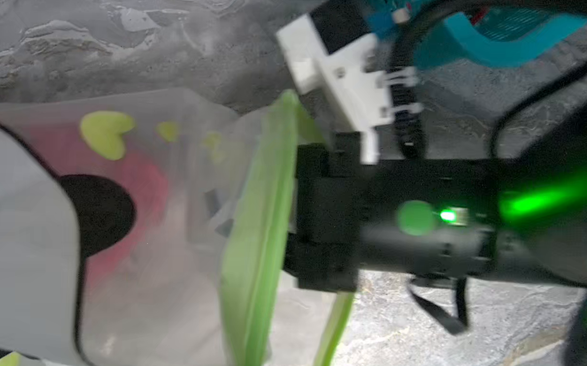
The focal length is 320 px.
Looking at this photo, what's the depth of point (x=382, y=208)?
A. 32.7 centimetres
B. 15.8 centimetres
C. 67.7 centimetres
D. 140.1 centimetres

B.

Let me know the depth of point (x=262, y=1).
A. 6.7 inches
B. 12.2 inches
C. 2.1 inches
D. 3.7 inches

B.

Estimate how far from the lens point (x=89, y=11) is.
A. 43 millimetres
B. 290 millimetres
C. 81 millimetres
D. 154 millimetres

B.

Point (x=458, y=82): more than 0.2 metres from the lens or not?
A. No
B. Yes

B.

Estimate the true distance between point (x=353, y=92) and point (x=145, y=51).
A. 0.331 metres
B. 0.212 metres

B.

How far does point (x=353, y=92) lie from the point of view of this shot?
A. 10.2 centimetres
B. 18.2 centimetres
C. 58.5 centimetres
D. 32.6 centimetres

B.

